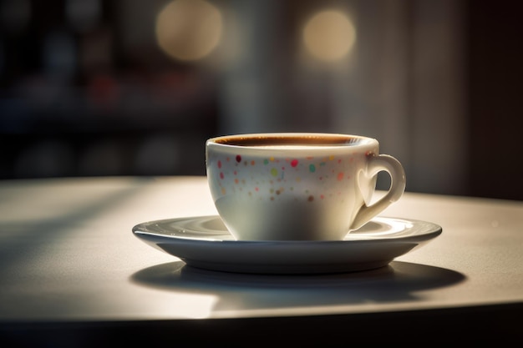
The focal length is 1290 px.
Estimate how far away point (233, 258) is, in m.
0.58
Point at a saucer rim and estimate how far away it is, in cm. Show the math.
Pixel: (415, 237)
Edge pixels: (132, 229), (440, 232)
Size in pixels = √((440 − 132)² + (232 − 229)²) = 308 px
True size ≈ 14.7 cm
Distance from the camera = focal length × true size ÷ size in pixels = 1290 × 14.7 ÷ 308 = 61.6 cm
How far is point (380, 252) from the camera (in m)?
0.59
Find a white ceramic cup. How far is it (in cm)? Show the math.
Pixel: (297, 184)
Edge pixels: (209, 184), (404, 184)
Size in pixels = 404 − 209 = 195 px
True size ≈ 9.6 cm
Distance from the camera = focal length × true size ÷ size in pixels = 1290 × 9.6 ÷ 195 = 63.5 cm
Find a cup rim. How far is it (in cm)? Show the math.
Pixel: (287, 140)
Edge pixels: (205, 142), (378, 142)
Size in pixels = 378 − 205 = 173 px
True size ≈ 9.1 cm
Distance from the camera = focal length × true size ÷ size in pixels = 1290 × 9.1 ÷ 173 = 67.9 cm
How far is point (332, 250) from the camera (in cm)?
57.9
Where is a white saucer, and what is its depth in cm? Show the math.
Pixel: (286, 255)
Edge pixels: (135, 235), (436, 235)
Size in pixels = 436 − 135 = 301 px
True size ≈ 13.7 cm
Distance from the camera = focal length × true size ÷ size in pixels = 1290 × 13.7 ÷ 301 = 58.7 cm
